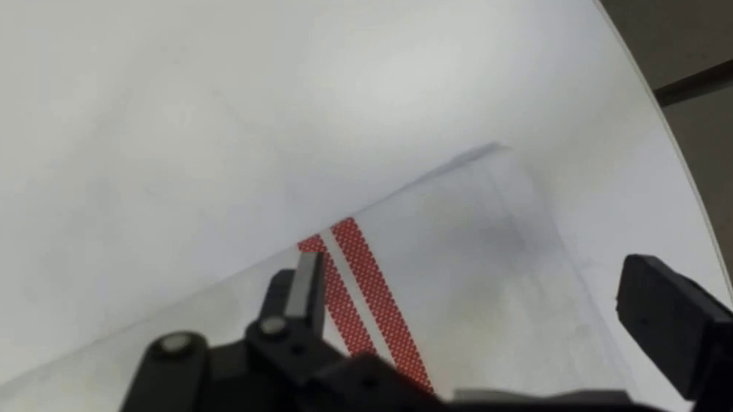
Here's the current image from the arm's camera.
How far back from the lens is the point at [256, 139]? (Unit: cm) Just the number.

21.4

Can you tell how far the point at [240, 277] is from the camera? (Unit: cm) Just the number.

21.6

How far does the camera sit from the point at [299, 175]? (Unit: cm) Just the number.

21.3

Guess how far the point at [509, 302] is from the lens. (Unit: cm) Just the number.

20.7

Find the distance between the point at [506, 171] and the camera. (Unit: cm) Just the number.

20.5

